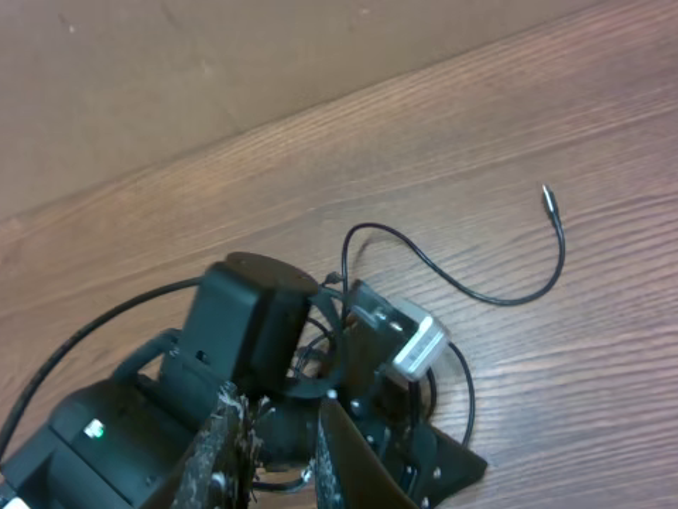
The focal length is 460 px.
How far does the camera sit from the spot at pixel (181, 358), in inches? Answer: 9.3
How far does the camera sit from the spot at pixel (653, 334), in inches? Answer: 17.0
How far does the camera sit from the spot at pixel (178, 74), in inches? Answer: 20.5
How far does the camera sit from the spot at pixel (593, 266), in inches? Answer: 18.3
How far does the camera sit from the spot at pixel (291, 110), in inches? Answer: 24.2
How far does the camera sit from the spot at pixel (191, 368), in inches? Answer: 9.2
